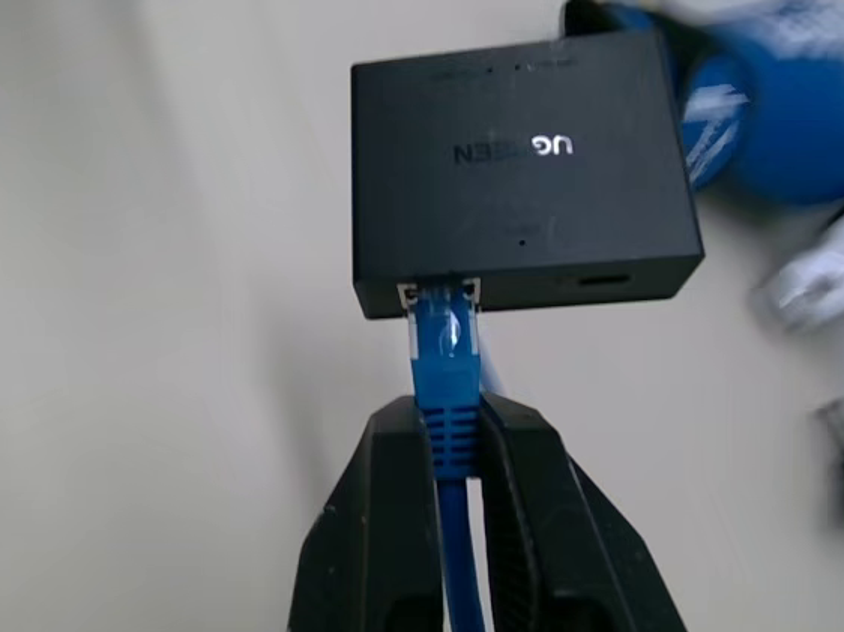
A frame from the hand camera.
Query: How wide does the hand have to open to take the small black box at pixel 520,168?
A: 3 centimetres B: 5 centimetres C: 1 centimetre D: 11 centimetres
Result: B
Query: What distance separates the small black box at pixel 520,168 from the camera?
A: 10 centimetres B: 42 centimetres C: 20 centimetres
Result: A
